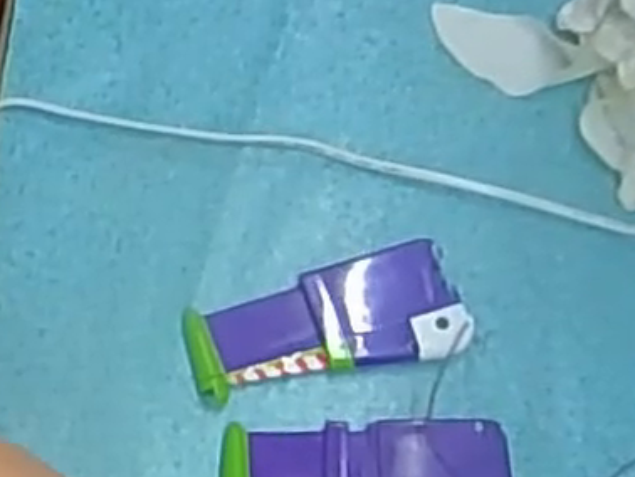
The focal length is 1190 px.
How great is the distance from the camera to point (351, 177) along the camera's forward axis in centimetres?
55.4

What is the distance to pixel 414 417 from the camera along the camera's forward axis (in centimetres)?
51.6

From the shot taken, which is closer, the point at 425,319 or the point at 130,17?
the point at 425,319

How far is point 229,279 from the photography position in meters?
0.532

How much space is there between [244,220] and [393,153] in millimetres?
77

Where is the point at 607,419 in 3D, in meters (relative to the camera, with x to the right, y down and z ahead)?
(0.123, 0.078, 0.529)

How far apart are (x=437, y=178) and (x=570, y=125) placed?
0.065 m

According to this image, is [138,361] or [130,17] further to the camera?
[130,17]

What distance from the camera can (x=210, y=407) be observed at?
512mm

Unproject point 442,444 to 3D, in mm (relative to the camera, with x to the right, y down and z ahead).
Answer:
(52, 86, 508)

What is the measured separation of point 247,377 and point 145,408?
4.7cm

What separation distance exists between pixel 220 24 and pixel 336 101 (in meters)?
0.069

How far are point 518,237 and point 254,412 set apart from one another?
0.473 ft

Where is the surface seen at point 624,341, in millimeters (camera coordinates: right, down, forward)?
(133, 45, 540)

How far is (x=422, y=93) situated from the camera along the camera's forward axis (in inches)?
22.48

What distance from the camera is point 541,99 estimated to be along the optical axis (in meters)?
0.571

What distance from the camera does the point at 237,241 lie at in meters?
0.539

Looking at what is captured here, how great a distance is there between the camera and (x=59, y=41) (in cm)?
56.7

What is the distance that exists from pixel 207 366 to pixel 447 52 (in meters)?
0.193

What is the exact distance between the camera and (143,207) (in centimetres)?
54.1
